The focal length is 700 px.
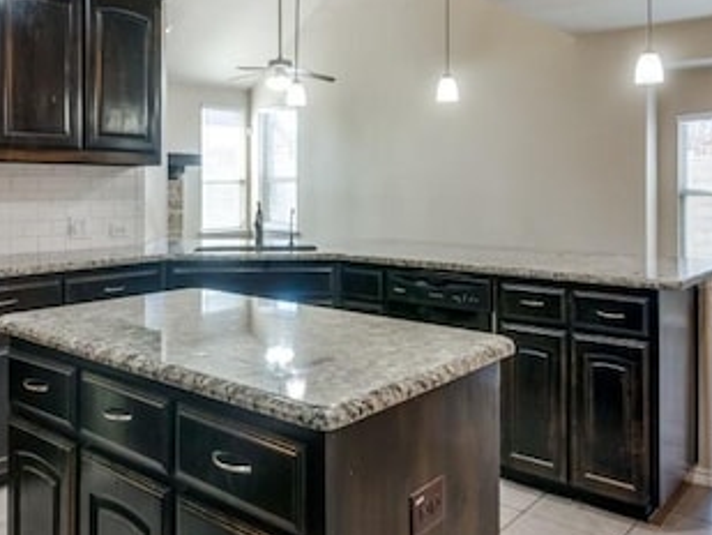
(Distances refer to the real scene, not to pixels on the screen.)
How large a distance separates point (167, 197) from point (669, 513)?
3.19 metres

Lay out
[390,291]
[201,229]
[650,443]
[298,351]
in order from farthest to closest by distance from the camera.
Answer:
[201,229] → [390,291] → [650,443] → [298,351]

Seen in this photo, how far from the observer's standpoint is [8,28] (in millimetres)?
3081

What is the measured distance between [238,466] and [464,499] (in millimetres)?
511

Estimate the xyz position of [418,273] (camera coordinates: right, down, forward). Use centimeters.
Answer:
(29, 2, 329)

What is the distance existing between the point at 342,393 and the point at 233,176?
26.5 ft

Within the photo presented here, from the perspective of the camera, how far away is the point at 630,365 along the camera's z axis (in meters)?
2.67

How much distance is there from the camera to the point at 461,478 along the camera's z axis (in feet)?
4.83

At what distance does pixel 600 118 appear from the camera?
632cm

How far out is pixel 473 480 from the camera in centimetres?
151

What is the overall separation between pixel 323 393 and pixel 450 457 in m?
0.39

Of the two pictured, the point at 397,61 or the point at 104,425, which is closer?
the point at 104,425

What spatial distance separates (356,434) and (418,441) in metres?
0.19

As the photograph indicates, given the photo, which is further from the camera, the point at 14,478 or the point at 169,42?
the point at 169,42

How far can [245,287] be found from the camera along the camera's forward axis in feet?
11.9

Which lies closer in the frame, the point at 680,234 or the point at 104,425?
the point at 104,425

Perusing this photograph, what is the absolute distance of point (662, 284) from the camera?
2564 mm

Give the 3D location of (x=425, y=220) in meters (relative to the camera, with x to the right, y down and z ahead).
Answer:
(0.73, -0.51, 7.37)

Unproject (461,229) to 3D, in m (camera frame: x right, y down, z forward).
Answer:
(1.08, -0.40, 7.15)

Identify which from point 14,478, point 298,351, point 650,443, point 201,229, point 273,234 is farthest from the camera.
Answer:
point 201,229

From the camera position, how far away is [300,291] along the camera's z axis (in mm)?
3623

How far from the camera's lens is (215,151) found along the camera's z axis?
8807 millimetres

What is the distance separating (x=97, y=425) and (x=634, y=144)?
18.8 feet
